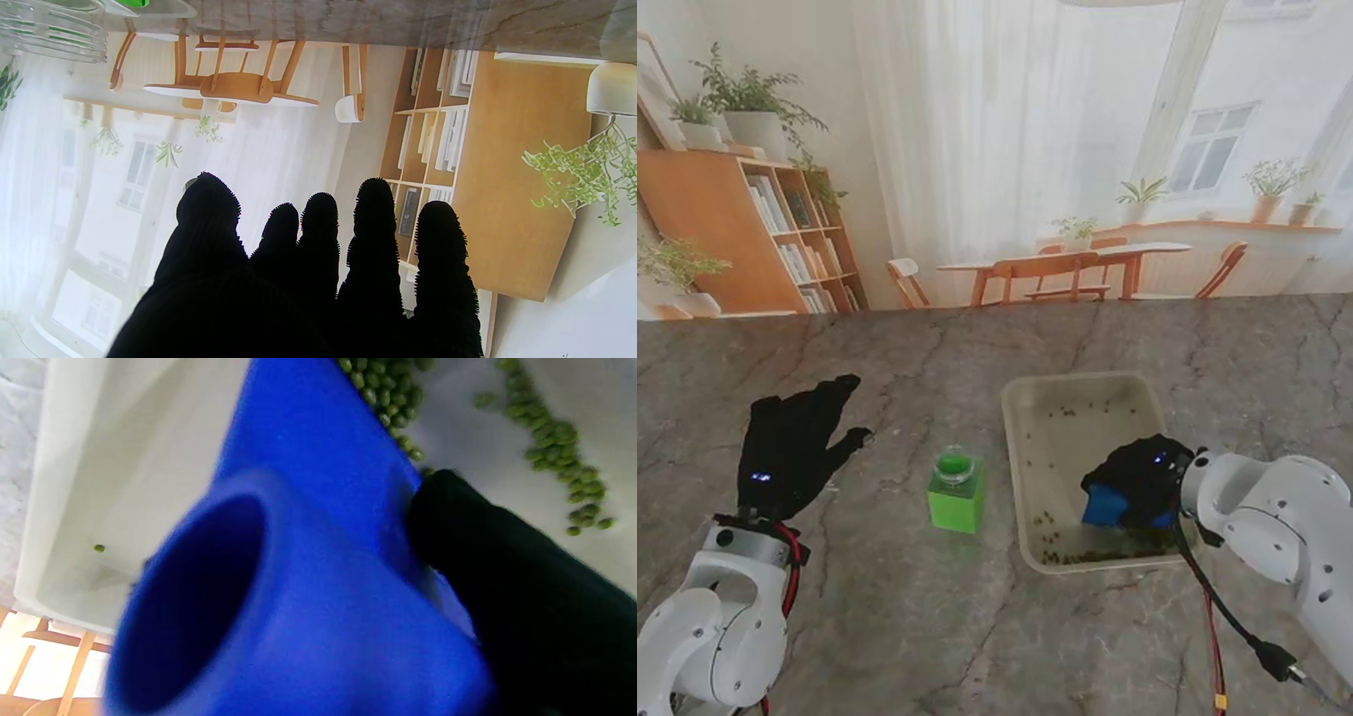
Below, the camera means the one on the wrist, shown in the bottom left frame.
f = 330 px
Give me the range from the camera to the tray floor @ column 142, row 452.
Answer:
14.3 centimetres
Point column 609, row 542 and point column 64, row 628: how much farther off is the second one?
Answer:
23.4 centimetres
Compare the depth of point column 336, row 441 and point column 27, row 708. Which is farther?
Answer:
Point column 27, row 708
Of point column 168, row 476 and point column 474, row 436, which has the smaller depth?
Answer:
Point column 474, row 436
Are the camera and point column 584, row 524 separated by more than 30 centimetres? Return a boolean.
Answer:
False
